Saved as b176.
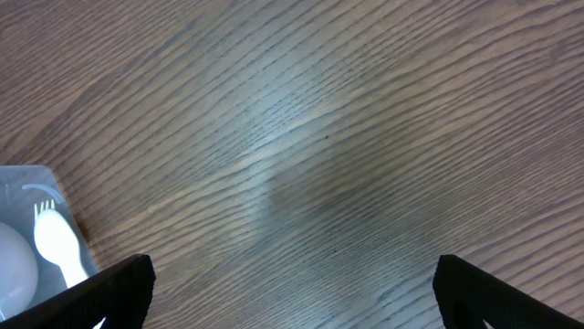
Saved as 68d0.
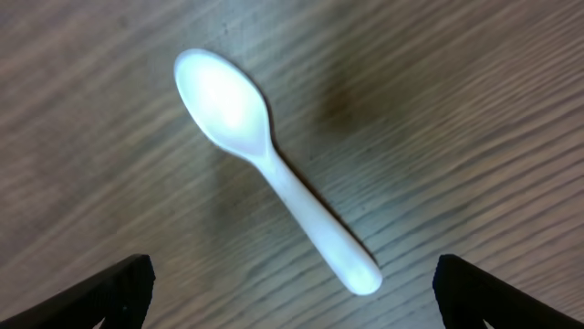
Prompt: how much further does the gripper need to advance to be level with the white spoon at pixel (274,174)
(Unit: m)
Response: 0.062 meters

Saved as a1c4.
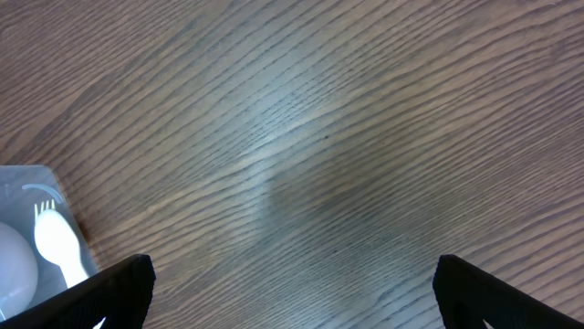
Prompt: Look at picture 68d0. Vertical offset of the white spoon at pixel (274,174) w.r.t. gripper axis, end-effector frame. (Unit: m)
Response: 0.004 meters up

